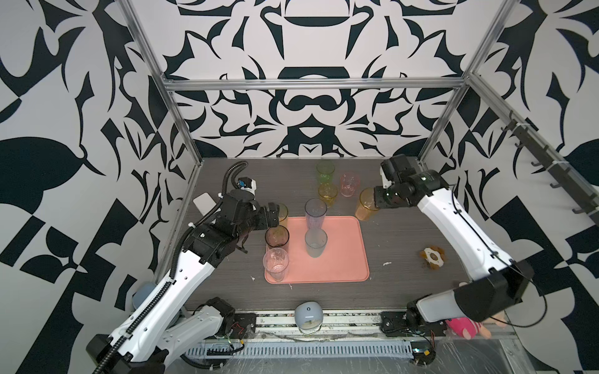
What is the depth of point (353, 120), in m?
1.120
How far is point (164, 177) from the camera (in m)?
0.996
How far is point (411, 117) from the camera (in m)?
1.108
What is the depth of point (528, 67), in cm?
71.3
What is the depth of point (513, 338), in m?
0.739
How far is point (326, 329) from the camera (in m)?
0.748
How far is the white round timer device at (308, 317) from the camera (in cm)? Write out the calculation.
Edge pixels: (294, 317), (323, 317)
Real size ≈ 8.9 cm
Size in the image = 323 − 294 = 29 px
Focal length ≈ 240 px
Distance from the camera = focal length × real size / size in the image = 240 × 8.9 / 29 = 73.7 cm
